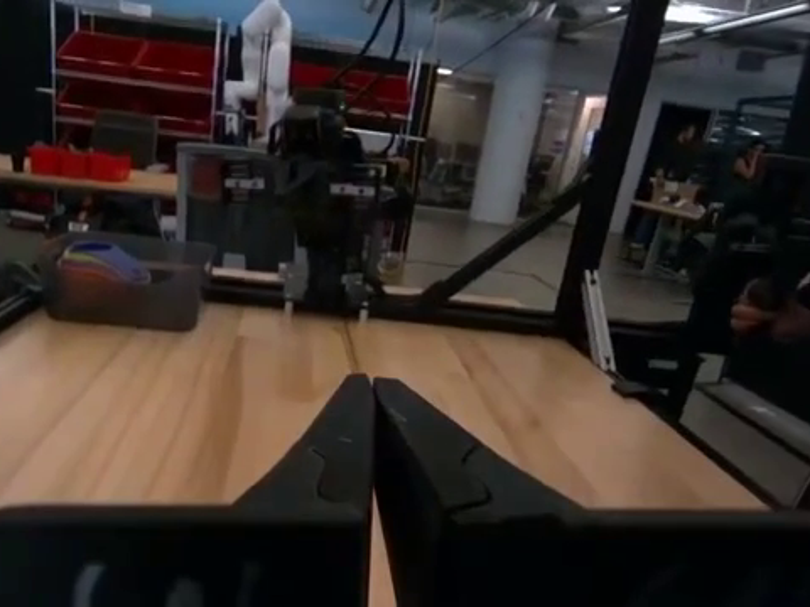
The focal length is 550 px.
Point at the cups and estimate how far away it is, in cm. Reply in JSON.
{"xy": [103, 262], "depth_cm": 62.0}
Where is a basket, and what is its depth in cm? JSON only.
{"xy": [124, 289], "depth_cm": 62.0}
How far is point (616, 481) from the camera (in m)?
0.464
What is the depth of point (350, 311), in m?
0.778
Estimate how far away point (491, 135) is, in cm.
491.5
